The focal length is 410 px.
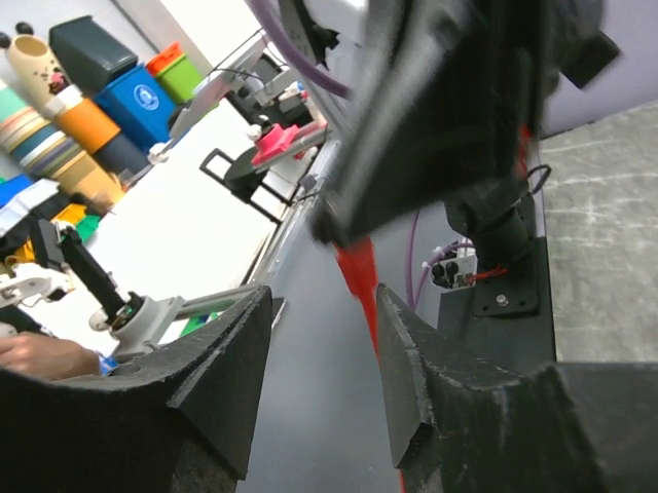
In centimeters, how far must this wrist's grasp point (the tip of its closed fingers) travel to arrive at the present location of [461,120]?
9.0

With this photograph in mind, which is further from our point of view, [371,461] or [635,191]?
[635,191]

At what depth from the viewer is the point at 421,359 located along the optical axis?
0.079 meters

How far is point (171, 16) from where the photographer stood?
2.841 metres

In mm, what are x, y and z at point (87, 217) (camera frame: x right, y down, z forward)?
(-1279, -139, 2063)

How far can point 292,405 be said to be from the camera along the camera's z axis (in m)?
0.539

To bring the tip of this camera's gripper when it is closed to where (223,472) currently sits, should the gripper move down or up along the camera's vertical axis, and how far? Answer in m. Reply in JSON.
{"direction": "down", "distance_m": 0.031}

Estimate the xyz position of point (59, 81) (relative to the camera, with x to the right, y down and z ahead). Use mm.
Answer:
(-1544, -906, 2226)

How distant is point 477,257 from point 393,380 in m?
0.438

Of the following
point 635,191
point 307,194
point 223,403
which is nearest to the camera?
point 223,403

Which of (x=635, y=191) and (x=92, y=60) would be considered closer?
(x=635, y=191)

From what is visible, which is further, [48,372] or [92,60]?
[92,60]

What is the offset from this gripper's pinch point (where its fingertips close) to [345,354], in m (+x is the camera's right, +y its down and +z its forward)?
(0.018, 0.131, 0.399)

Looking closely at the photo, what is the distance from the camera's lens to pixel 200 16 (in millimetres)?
2908

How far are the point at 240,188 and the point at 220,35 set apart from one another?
5.687ft

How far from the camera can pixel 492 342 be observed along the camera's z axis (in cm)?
42.8

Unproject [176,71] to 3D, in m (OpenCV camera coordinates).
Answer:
(-1.070, -1.155, 2.679)

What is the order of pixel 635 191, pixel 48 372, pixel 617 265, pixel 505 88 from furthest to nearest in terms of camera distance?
pixel 48 372 → pixel 635 191 → pixel 617 265 → pixel 505 88

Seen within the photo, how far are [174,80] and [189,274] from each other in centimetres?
136.0

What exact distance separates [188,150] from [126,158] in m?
0.374

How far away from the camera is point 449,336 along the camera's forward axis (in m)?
0.464

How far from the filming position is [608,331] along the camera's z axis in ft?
1.216

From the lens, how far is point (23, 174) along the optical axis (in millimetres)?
2042

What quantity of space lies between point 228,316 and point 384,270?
1.745 ft

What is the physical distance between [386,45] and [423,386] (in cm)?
12.6

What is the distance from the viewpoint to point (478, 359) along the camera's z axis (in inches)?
3.19

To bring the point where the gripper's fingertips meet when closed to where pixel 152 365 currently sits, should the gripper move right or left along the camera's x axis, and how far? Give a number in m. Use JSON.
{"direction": "left", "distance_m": 0.030}
